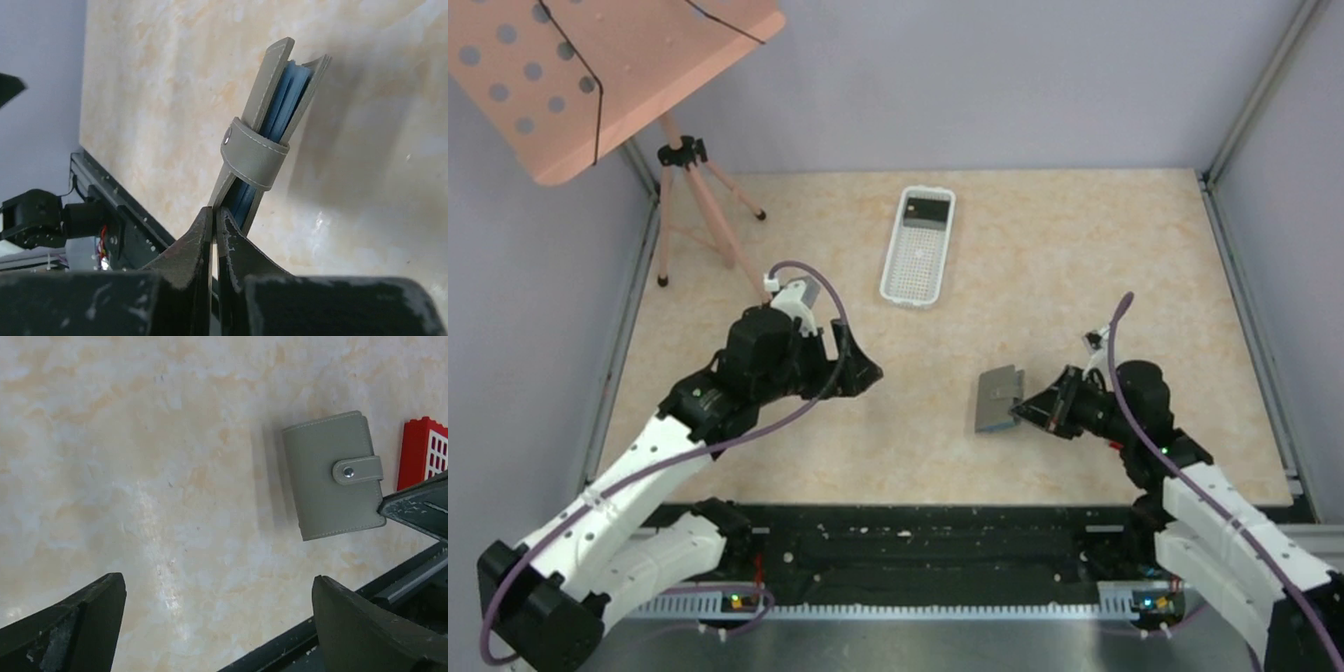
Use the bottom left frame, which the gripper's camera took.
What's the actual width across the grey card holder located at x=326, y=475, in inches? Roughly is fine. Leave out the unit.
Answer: 3
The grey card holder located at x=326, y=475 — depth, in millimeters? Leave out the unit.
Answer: 336
